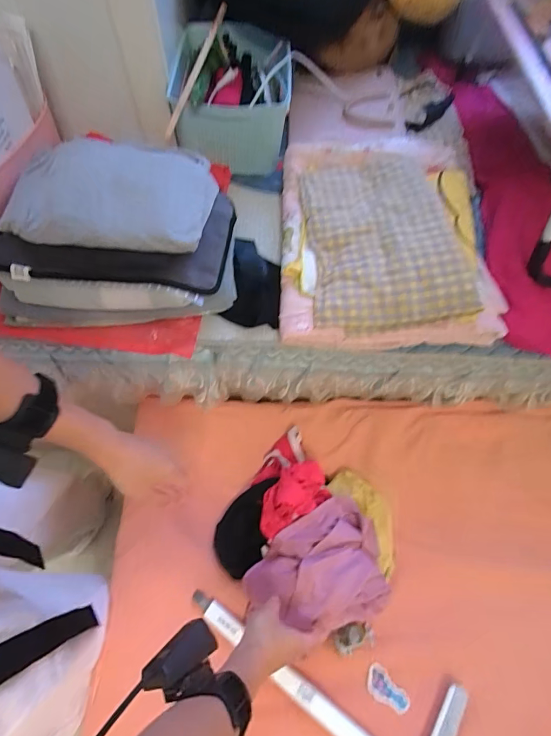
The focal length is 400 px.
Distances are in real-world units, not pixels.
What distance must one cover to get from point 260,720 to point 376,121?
1.09 metres

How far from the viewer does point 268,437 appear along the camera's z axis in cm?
76.6

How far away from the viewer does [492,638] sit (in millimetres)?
658

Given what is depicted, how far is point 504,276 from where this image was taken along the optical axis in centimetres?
71.7

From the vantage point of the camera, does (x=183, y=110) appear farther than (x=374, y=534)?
Yes

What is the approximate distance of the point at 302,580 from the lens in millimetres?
594

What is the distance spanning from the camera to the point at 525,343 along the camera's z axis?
27.04 inches

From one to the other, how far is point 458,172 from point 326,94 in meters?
0.40

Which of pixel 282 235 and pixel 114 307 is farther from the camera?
pixel 282 235

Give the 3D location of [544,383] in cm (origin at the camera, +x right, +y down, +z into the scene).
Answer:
(48.8, 2.5, 78.0)

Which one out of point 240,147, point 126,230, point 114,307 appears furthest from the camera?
point 240,147

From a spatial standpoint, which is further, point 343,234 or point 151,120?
point 151,120

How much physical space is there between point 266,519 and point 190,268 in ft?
1.33

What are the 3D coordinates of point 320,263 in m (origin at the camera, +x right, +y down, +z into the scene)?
(0.073, -0.177, 0.675)

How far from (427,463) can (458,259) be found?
1.228ft

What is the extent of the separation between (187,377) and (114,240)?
0.26 meters

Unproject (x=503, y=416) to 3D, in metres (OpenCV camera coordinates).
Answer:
(0.435, 0.090, 0.820)

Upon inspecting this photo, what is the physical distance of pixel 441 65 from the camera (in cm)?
95.3

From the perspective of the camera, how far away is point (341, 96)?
3.014 feet

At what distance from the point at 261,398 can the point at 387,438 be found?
0.828 feet

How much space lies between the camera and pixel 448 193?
2.299 feet

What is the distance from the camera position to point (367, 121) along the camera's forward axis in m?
0.87

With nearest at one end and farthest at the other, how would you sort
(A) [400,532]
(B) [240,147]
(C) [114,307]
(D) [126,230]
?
(D) [126,230] → (C) [114,307] → (A) [400,532] → (B) [240,147]
